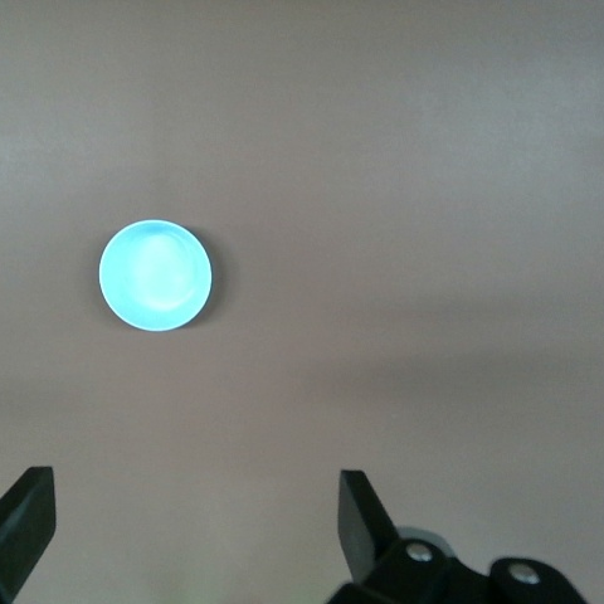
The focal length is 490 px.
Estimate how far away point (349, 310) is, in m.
0.568
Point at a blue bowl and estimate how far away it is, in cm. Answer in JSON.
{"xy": [156, 274], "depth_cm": 55.9}
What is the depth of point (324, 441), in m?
0.600
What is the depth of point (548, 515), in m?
0.613
